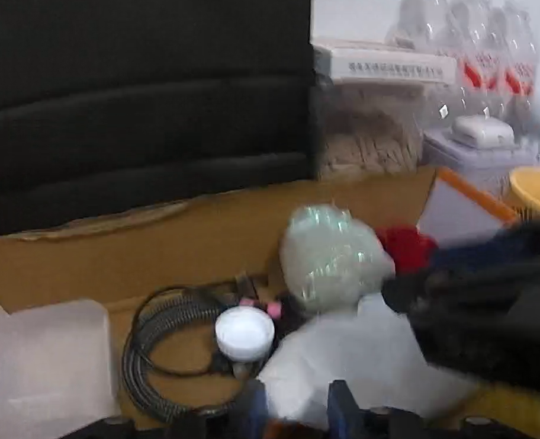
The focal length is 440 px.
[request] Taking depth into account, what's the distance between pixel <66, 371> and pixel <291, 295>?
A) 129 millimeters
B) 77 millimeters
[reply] A
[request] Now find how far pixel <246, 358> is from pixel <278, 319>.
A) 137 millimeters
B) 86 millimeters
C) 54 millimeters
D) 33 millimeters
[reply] D
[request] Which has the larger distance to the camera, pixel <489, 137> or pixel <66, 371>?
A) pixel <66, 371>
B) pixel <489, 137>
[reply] B
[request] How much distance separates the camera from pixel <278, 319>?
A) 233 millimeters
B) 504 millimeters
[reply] A
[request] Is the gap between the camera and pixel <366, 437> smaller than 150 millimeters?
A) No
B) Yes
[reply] B
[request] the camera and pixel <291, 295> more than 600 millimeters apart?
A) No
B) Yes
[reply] A
